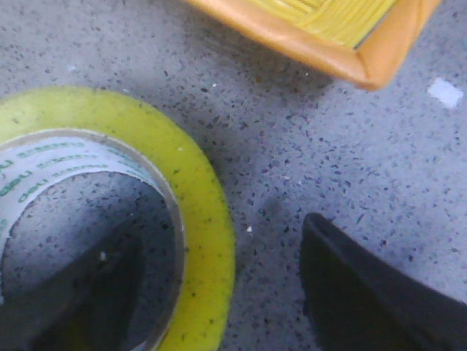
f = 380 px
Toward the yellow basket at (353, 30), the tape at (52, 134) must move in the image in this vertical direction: up.
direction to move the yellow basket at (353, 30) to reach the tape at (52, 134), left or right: left
